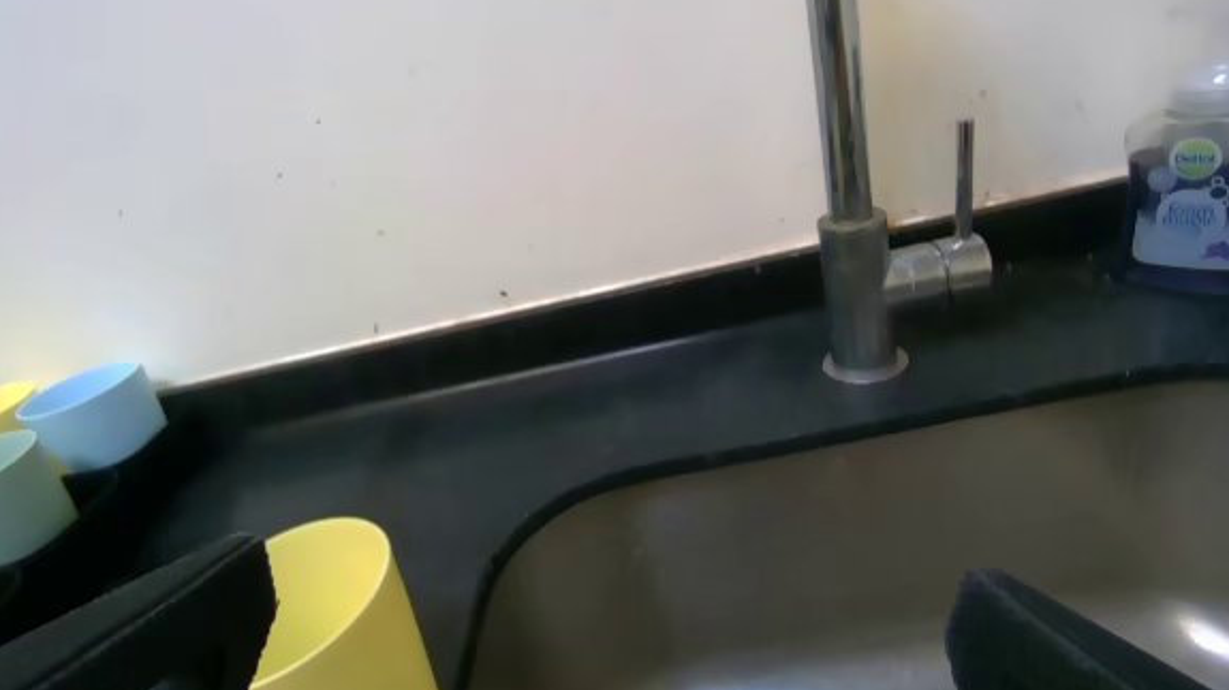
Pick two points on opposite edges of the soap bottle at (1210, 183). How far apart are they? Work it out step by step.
Physical size ≈ 19.1 cm
Endpoints: (1202, 291), (1224, 5)
Size in the image = √((1224 − 1202)² + (291 − 5)²) = 287 px
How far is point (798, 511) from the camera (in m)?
0.381
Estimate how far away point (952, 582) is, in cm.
38.5
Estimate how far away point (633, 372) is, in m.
0.502
